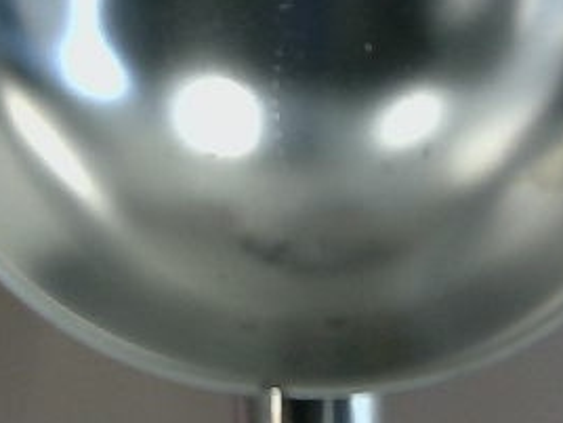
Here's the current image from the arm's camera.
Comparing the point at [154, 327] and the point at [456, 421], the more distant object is the point at [456, 421].
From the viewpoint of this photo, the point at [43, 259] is 5.2 inches away.
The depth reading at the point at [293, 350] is 5.1 inches.
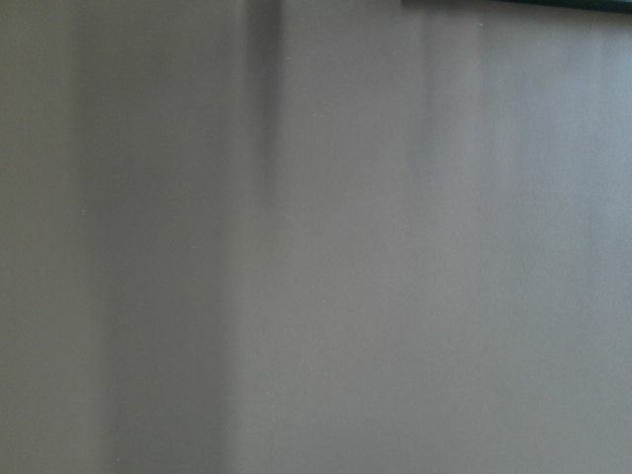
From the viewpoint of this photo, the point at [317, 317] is 12.8 inches away.
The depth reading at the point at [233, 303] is 12.7 inches.
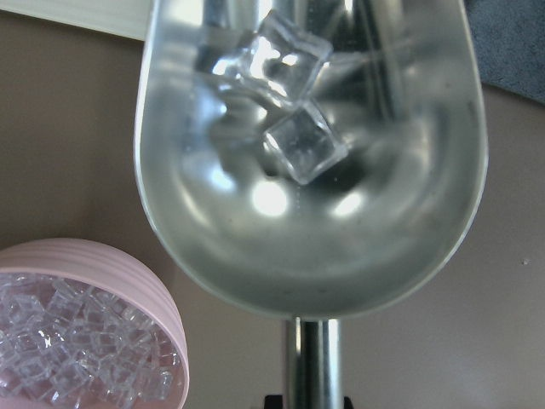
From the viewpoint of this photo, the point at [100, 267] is 11.1 inches away.
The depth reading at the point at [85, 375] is 13.9 inches.
